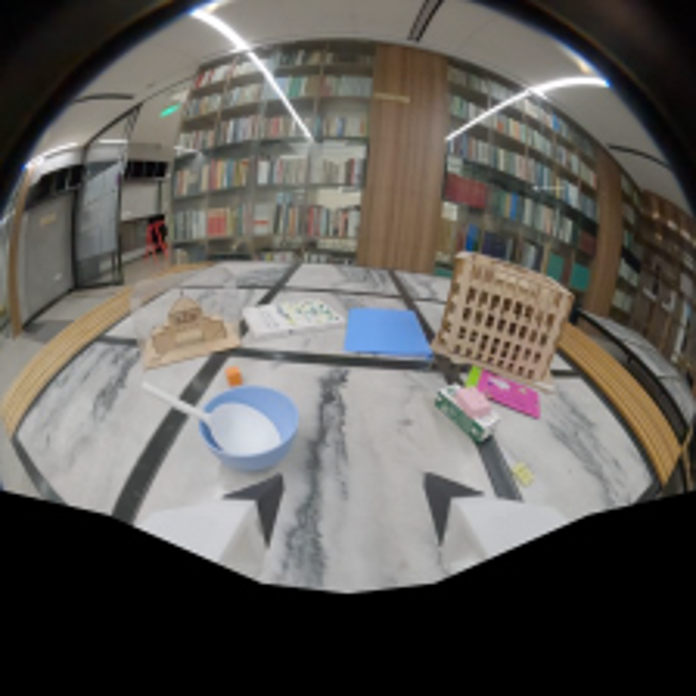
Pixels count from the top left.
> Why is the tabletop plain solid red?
The tabletop isn't red; it has a pale marble look with grey veins and dark bands.
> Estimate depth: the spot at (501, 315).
Around 60.7 cm.
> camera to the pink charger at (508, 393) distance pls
Around 55.8 cm.
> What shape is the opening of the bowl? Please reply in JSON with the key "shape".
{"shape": "round"}
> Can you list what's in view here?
There's a bowl with a white utensil in it, two wooden building models, a flat blue item, a white book or pad, a small orange block, a small green-and-white box with something pink on it, a flat magenta item and bookshelves behind the table.
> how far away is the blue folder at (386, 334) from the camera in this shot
Around 78.4 cm.
